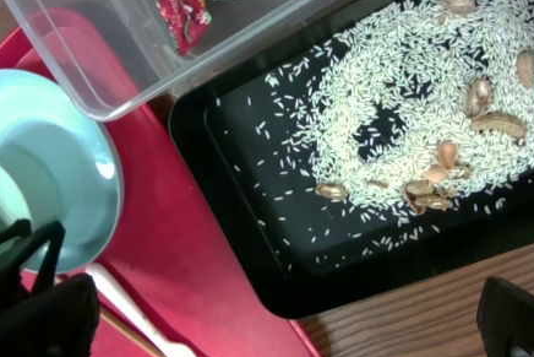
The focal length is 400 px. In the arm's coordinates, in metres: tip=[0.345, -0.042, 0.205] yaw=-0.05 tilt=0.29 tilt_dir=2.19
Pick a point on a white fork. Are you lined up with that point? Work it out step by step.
White fork: at (178, 352)
Spot straight below the gripper: (339, 139)
Error right in the picture ≈ -0.142 m
Error up in the picture ≈ -0.208 m
Picture right, in the arm's axes = (cos(yaw), sin(yaw)) = (cos(-0.05), sin(-0.05)) = (0.999, -0.050)
Picture up, in the arm's axes = (-sin(yaw), cos(yaw)) = (0.050, 0.999)
Move = error right × picture right + error up × picture up = -0.142 × (0.999, -0.050) + (-0.208) × (0.050, 0.999) = (-0.152, -0.201) m
Target = tip + move = (0.345, -0.042) + (-0.152, -0.201) = (0.193, -0.243) m
Length of the move = √((-0.152)² + (-0.201)²) = 0.252 m
Lined up (within 0.02 m)? 0.252 ≥ 0.02, so no
